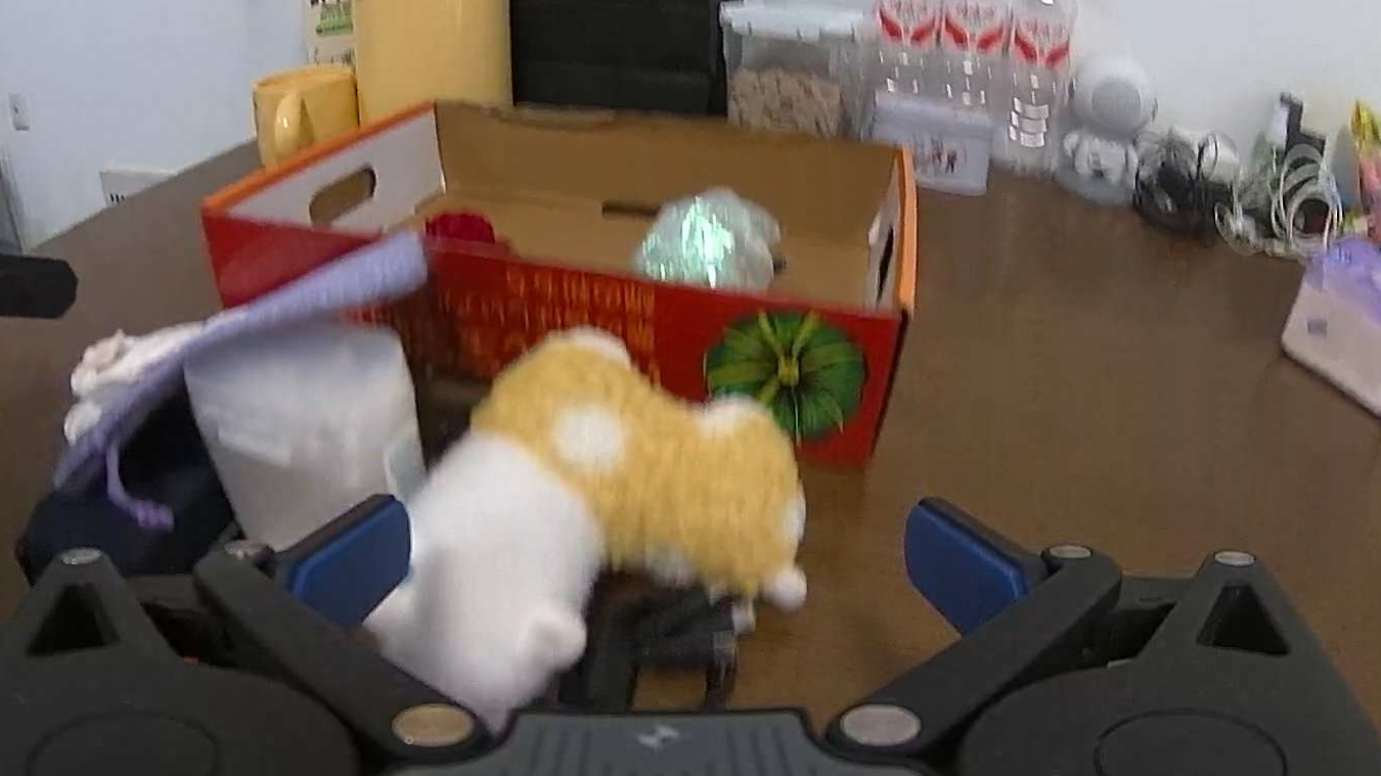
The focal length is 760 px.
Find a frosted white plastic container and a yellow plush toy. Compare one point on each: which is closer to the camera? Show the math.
Frosted white plastic container: at (303, 417), depth ≈ 17.6 cm
Yellow plush toy: at (689, 491), depth ≈ 20.3 cm
Depths: 17.6 < 20.3
Closer to the camera: frosted white plastic container
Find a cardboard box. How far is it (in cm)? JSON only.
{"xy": [570, 187], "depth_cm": 51.1}
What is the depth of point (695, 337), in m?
0.271
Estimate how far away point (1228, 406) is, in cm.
31.6
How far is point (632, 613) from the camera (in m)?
0.203
